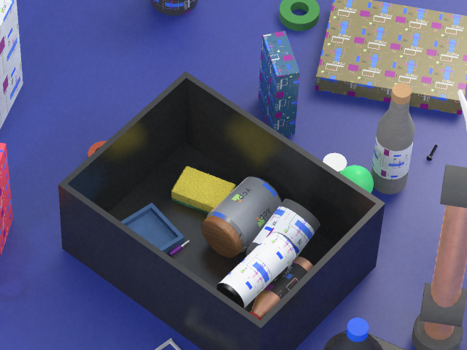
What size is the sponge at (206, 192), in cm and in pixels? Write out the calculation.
Physical span ≈ 8.1 cm
Opposite edges: (177, 182), (222, 199)
Apparent span = √((222 − 177)² + (199 − 182)²) = 48 px
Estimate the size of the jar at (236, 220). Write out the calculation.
Physical span ≈ 13.6 cm
Opposite edges: (211, 247), (271, 186)
Apparent span = √((271 − 211)² + (247 − 186)²) = 86 px
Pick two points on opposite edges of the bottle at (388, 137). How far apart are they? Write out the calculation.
Physical span ≈ 5.9 cm
Opposite edges: (376, 135), (412, 141)
Apparent span = √((412 − 376)² + (141 − 135)²) = 36 px
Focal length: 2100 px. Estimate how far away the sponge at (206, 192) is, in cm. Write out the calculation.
Depth = focal length × physical span / apparent span = 2100 × 8.1 / 48 = 354.4 cm
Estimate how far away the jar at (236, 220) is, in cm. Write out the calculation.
Depth = focal length × physical span / apparent span = 2100 × 13.6 / 86 = 332.1 cm
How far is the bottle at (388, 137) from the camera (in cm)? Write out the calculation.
Depth = focal length × physical span / apparent span = 2100 × 5.9 / 36 = 344.2 cm
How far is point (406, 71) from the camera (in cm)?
353.4
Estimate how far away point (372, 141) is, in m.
3.486
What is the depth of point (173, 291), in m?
3.169
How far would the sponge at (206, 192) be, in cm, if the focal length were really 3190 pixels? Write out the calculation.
Depth = focal length × physical span / apparent span = 3190 × 8.1 / 48 = 538.3 cm
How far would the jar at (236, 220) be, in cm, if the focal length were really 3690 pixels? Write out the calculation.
Depth = focal length × physical span / apparent span = 3690 × 13.6 / 86 = 583.5 cm
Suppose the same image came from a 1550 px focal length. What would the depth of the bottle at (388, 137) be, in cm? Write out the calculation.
Depth = focal length × physical span / apparent span = 1550 × 5.9 / 36 = 254.0 cm
